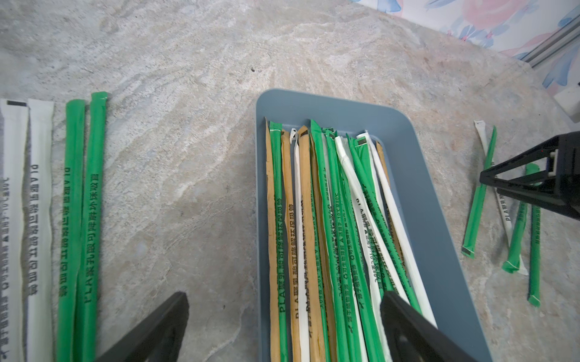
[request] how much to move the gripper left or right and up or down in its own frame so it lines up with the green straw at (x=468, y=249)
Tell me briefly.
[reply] Shift 22.0 cm right and 9.0 cm down.
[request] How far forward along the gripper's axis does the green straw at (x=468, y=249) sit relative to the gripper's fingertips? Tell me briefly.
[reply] About 12.3 cm along the axis.
